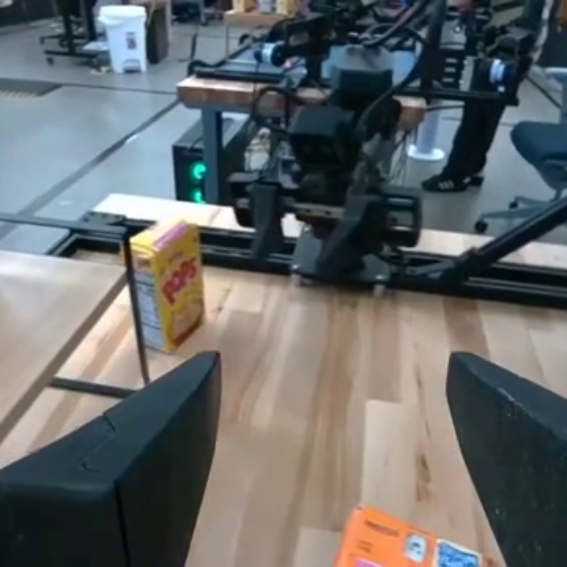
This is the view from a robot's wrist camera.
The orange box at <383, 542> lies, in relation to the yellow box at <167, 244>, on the right side of it in the image.
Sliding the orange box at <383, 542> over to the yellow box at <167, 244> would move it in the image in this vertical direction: up.
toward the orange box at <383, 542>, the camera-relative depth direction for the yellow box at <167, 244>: closer
